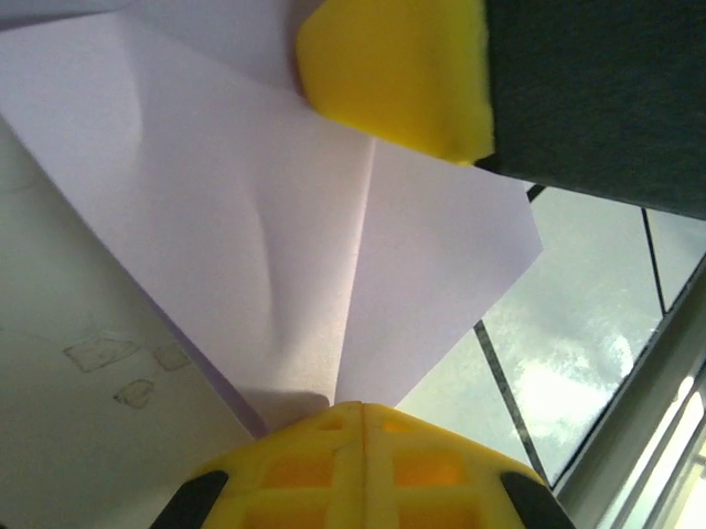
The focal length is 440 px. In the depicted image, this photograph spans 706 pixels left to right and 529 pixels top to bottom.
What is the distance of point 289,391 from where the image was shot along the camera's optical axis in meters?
0.09

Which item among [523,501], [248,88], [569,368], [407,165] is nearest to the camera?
[523,501]

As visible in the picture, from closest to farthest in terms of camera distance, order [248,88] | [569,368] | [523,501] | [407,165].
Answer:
[523,501] → [248,88] → [407,165] → [569,368]

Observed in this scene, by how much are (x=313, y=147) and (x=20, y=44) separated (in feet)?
0.15

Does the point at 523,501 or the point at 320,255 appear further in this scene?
the point at 320,255

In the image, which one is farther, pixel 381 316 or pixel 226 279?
pixel 381 316

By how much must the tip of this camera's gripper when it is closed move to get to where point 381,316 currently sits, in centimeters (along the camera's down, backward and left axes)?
(-2.3, -0.8, -0.6)

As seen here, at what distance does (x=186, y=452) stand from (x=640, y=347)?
7.30 inches

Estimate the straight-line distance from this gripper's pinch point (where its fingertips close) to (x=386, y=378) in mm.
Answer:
15

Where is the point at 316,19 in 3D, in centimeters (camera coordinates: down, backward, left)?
(-4.1, -7.2, 0.6)

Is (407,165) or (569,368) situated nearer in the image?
(407,165)

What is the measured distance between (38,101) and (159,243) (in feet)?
0.09

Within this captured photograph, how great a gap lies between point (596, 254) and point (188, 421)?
14.4 cm

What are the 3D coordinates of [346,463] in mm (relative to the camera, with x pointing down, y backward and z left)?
(30, -67, 1)

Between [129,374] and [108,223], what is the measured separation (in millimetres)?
25

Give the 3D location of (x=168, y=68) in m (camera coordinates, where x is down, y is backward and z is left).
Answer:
(-0.032, -0.070, 0.030)

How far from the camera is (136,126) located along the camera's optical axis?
0.225 ft

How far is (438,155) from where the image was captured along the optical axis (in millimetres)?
64

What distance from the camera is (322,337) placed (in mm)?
93

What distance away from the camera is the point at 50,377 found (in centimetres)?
6.7

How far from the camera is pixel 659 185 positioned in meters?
0.06

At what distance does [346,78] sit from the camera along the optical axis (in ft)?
0.24

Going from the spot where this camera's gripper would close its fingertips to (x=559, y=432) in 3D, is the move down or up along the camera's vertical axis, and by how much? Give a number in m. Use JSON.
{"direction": "down", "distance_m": 0.024}

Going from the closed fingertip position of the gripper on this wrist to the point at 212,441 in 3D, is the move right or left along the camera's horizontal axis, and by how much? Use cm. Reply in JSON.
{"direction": "left", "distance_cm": 2.8}

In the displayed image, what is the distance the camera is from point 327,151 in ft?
0.29

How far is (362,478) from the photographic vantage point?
6.2 cm
